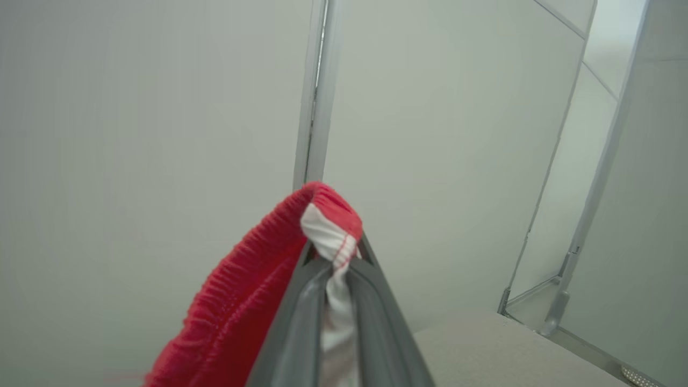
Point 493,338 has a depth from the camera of 59.3 cm.
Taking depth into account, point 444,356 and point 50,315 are 69.2 cm apart.
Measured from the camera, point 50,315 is 39.4 cm away.
